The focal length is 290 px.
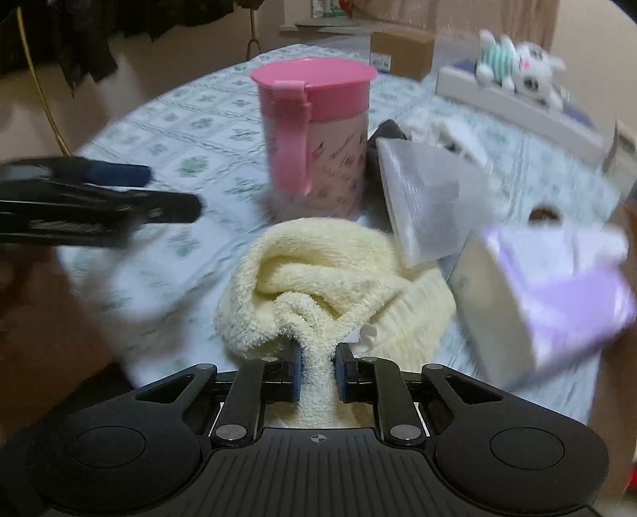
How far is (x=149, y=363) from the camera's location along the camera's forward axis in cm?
17.2

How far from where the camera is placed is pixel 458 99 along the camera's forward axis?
1.461 feet

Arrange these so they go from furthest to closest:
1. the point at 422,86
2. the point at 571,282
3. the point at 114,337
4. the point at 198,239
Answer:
1. the point at 422,86
2. the point at 198,239
3. the point at 114,337
4. the point at 571,282

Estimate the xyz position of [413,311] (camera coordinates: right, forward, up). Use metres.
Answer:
(0.046, 0.139, -0.018)

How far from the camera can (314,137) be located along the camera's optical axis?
0.173 metres

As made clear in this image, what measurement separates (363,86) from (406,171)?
0.064m

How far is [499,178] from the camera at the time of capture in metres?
0.300

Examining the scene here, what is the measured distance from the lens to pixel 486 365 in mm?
148

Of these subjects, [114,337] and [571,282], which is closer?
[571,282]

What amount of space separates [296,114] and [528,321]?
0.163m

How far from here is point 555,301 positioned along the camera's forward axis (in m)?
0.115

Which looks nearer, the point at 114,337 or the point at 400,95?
the point at 114,337

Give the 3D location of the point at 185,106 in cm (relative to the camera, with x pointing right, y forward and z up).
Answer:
(-23.5, 42.9, 29.7)

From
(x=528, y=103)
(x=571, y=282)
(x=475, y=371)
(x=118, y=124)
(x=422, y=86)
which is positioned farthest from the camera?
(x=422, y=86)

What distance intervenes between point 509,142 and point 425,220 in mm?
343

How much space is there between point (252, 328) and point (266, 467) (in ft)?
0.266

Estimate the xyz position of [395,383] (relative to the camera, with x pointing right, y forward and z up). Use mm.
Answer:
(21, 77, -30)

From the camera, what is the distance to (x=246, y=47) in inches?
51.12

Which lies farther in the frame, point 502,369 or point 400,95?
point 400,95

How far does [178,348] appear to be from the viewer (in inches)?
7.07

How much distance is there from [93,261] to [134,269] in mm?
61

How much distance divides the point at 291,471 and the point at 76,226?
12.6cm

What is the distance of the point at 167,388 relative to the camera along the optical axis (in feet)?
0.238
